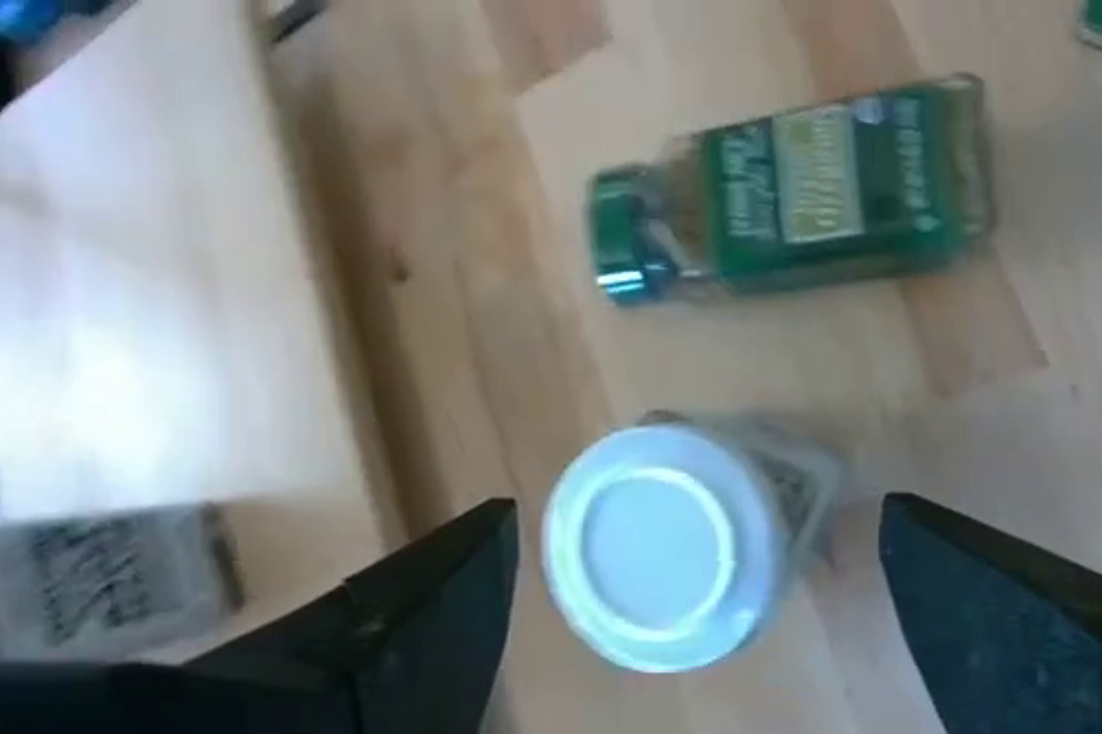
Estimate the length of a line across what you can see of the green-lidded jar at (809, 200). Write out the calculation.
True span ≈ 10.7 cm
Edge pixels: (592, 246), (987, 163)
Span in the image = √((987 - 592)² + (246 - 163)²) = 404 px
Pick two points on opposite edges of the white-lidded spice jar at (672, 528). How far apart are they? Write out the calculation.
True span ≈ 4.5 cm
Edge pixels: (569, 467), (780, 592)
Span in the image = √((780 - 569)² + (592 - 467)²) = 245 px
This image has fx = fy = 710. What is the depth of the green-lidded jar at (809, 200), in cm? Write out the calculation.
Depth = focal length × true span / span in the image = 710 × 10.7 / 404 = 18.8 cm
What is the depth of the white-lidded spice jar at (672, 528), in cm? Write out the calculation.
Depth = focal length × true span / span in the image = 710 × 4.5 / 245 = 13.0 cm
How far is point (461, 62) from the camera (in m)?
0.279
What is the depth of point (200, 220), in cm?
26.7
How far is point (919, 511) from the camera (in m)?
0.096
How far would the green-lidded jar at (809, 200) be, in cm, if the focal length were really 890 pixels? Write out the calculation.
Depth = focal length × true span / span in the image = 890 × 10.7 / 404 = 23.6 cm
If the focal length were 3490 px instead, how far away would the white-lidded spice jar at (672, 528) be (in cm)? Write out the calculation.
Depth = focal length × true span / span in the image = 3490 × 4.5 / 245 = 64.1 cm
